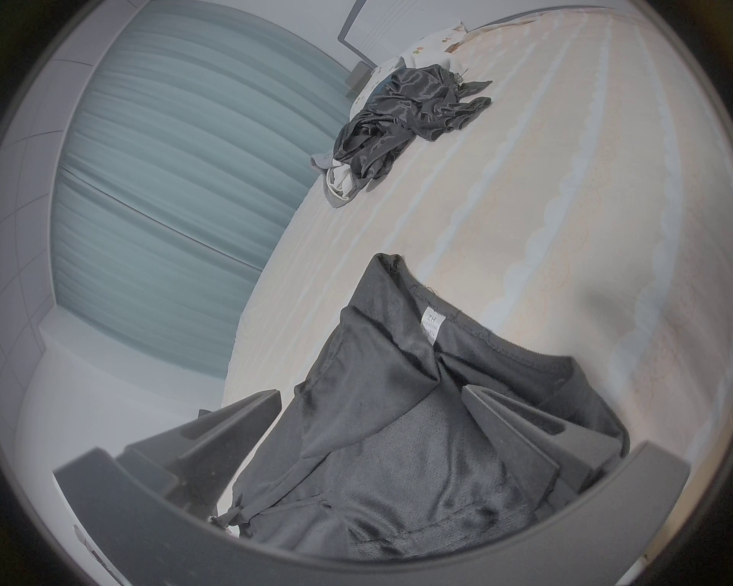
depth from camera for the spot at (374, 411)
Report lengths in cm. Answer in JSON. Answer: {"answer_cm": 12.9}
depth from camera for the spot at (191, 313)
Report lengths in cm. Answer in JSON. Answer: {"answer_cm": 148.9}
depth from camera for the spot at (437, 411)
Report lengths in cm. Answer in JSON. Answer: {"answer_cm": 10.1}
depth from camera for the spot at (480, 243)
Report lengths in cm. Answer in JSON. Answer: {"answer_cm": 13.5}
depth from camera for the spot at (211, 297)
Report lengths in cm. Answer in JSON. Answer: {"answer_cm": 150.7}
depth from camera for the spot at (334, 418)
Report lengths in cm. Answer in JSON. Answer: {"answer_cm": 15.4}
